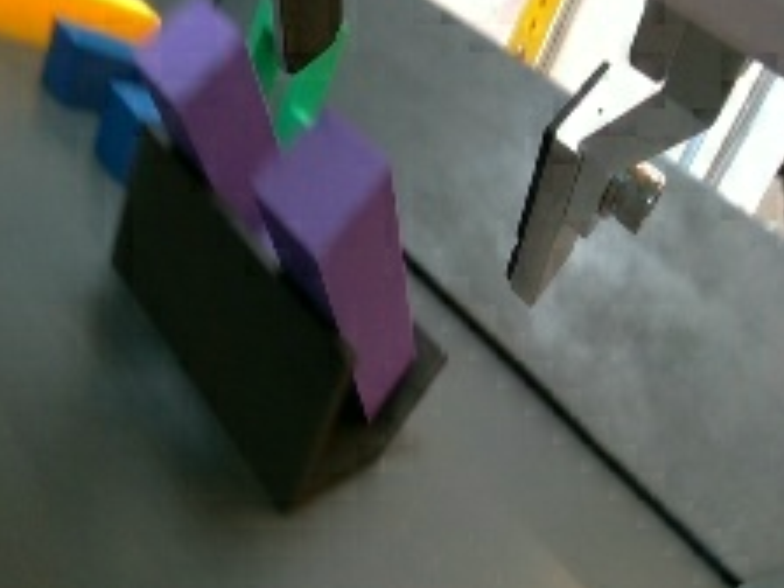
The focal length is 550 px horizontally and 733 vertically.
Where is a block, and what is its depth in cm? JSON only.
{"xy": [327, 204], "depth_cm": 15.2}
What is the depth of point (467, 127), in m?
0.470
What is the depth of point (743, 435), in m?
0.339
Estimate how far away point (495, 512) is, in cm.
24.3
